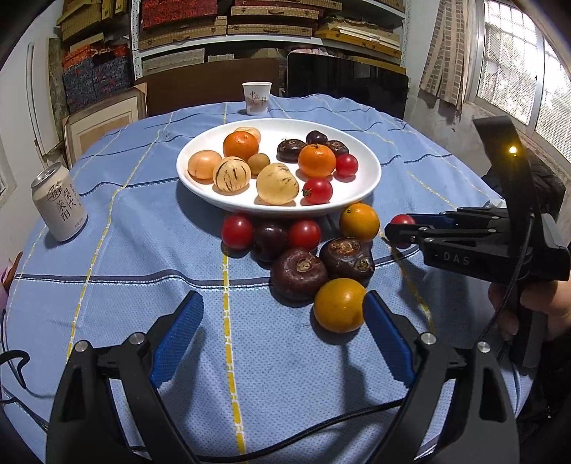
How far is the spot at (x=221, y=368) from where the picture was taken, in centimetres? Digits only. 11.8
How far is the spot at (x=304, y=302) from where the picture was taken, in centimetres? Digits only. 15.7
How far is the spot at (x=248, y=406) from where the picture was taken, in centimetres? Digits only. 10.2
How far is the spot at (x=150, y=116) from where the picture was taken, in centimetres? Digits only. 99.4
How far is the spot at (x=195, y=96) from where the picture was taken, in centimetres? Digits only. 103.1
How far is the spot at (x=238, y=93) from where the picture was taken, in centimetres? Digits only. 110.5
